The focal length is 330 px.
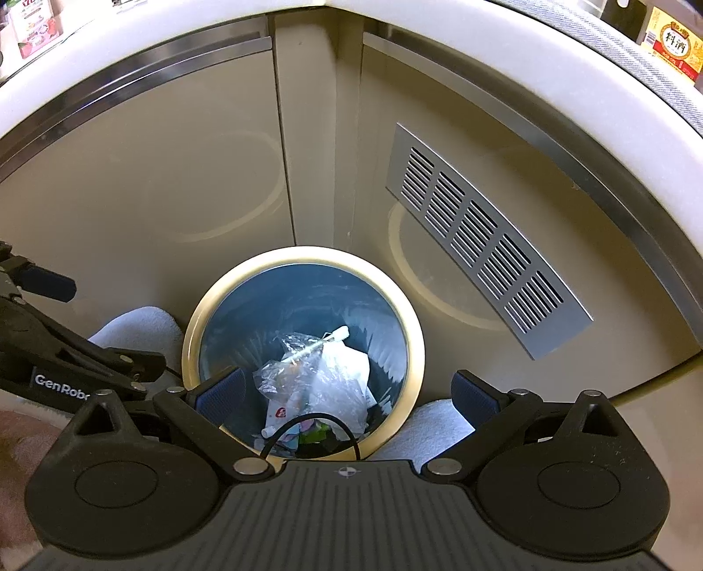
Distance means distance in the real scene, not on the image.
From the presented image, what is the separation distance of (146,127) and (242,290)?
18.5 cm

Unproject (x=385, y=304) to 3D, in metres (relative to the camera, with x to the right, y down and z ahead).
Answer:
(0.034, 0.011, 0.320)

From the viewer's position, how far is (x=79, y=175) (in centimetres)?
22.0

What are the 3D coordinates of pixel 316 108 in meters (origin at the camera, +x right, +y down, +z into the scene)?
(-0.038, -0.211, 0.333)

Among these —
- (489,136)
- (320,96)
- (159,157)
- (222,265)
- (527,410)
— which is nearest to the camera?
(527,410)

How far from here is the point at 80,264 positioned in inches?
11.32

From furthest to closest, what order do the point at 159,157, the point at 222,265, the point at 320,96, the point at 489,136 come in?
the point at 222,265, the point at 320,96, the point at 159,157, the point at 489,136

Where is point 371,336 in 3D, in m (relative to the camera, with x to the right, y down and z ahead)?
(0.024, 0.049, 0.380)

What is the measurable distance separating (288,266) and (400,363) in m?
0.14

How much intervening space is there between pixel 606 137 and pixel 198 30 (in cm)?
29.3

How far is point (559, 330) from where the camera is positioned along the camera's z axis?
21.0cm

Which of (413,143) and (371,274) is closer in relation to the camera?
(413,143)

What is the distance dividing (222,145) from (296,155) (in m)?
0.10

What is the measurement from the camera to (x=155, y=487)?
4.4 cm

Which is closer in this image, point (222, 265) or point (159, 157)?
point (159, 157)

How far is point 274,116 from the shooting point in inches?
12.38

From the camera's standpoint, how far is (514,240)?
0.22 m

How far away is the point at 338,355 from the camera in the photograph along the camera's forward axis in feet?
1.29

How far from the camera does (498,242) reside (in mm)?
233

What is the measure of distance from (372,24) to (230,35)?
12.1 centimetres

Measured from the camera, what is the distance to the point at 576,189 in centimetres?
15.2

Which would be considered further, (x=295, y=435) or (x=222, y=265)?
(x=222, y=265)

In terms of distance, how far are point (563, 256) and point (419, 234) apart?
0.529 feet
